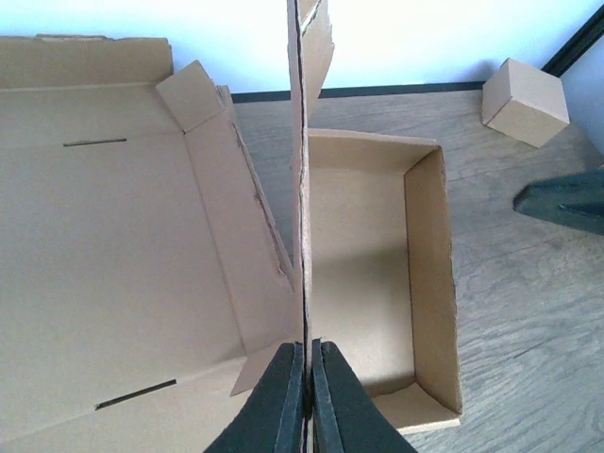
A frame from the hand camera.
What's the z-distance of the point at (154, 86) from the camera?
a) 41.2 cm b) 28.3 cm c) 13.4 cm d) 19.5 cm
a

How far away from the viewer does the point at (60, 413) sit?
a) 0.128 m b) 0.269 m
b

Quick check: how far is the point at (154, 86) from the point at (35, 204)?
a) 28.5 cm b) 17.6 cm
b

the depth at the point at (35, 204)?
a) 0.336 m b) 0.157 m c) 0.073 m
a

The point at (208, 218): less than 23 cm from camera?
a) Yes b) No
b

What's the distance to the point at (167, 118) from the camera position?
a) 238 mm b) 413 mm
b

